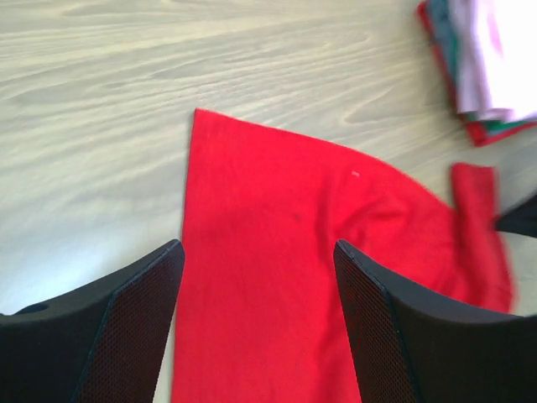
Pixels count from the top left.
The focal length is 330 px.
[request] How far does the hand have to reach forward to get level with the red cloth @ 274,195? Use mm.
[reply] 139 millimetres
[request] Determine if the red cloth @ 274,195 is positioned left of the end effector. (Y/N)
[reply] N
